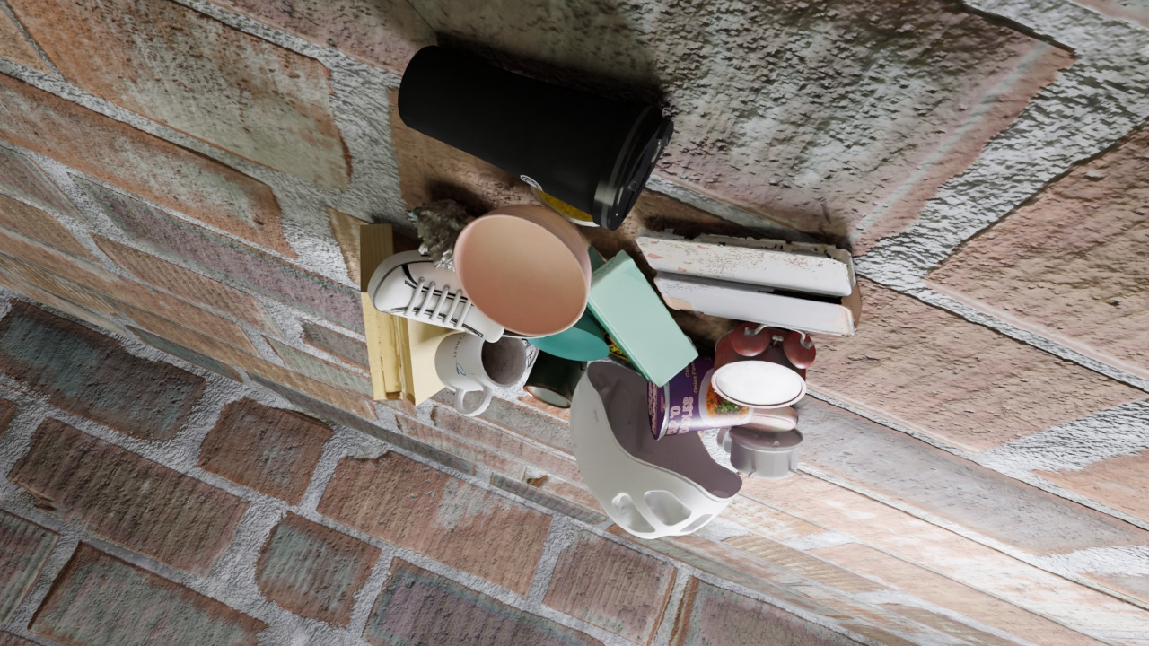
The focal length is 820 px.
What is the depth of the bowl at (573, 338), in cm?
114.3
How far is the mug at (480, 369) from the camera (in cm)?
111.6
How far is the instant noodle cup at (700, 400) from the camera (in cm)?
107.7
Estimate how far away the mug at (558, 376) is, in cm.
130.9
